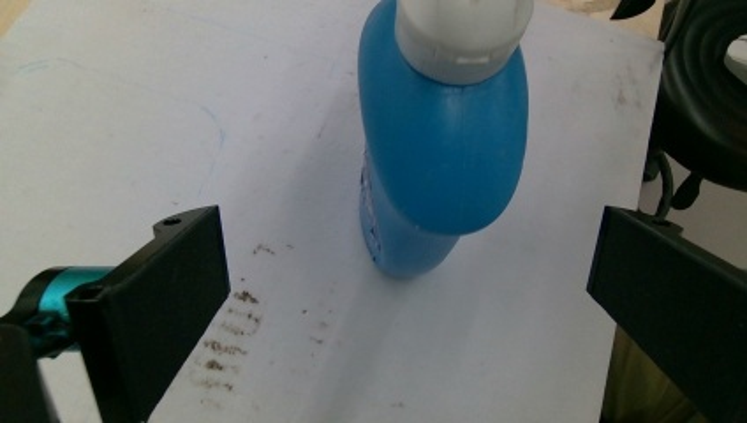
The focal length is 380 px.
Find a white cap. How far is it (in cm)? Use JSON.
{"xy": [457, 34], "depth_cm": 8.4}
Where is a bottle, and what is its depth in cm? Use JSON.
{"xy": [443, 74], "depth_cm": 9.4}
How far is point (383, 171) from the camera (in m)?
0.117
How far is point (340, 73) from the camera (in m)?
0.296
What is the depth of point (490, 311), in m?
0.250
